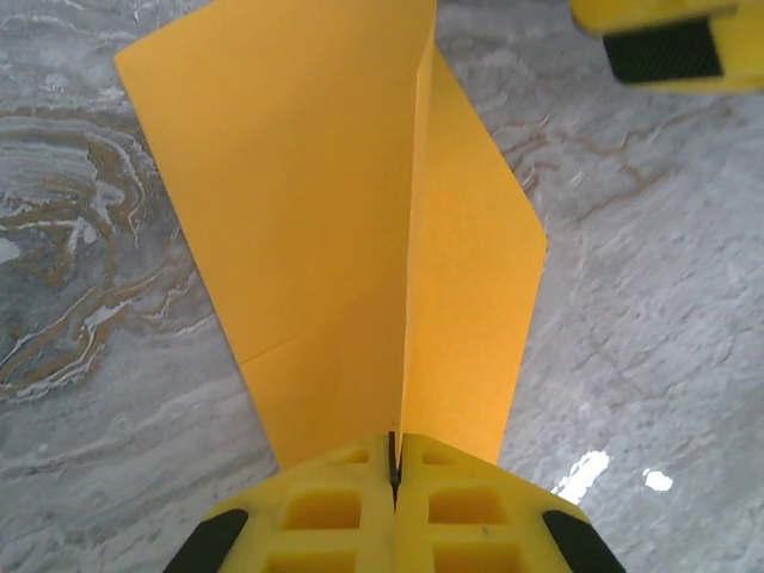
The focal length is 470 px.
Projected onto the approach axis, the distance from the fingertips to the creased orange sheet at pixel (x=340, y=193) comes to 6 cm.
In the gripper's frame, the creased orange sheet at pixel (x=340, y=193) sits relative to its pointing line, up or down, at 4 cm up.
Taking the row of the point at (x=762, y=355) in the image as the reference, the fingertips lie below it.
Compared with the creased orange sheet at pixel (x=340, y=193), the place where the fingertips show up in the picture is lower.
